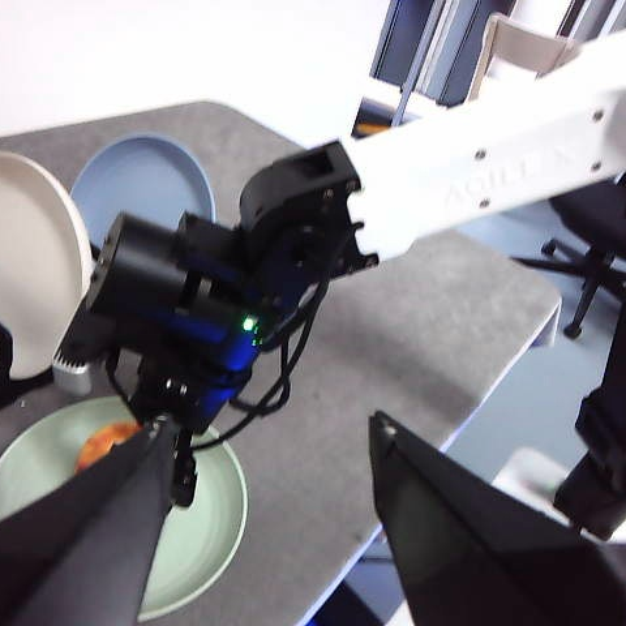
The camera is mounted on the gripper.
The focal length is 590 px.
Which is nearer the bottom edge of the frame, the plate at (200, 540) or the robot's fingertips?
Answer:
the plate at (200, 540)
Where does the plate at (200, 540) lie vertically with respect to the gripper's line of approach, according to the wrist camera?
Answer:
down 10.4 in
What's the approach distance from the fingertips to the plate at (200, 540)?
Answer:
10.5 in
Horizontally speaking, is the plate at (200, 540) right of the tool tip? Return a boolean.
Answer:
false
